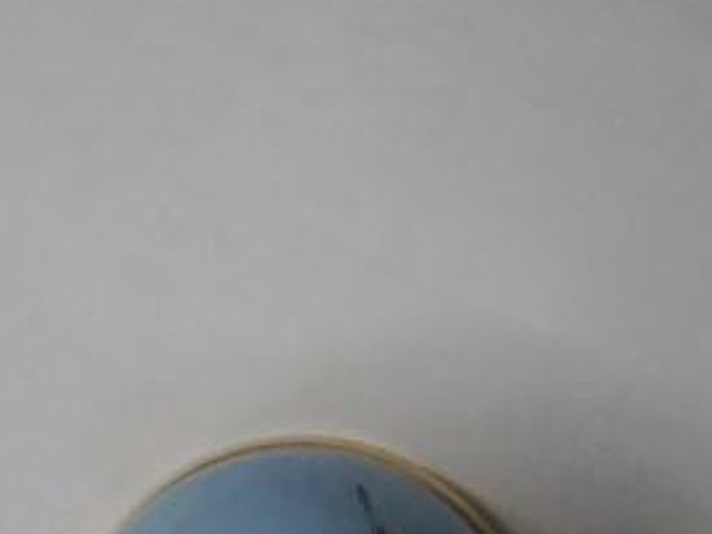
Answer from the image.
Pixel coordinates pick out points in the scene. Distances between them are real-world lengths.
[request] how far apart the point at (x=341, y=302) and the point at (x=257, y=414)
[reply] 2.0 cm
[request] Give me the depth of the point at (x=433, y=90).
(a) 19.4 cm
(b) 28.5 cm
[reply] a
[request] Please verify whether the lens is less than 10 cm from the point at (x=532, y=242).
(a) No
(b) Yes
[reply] a
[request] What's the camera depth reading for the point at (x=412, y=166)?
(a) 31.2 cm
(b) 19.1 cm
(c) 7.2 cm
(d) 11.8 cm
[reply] b
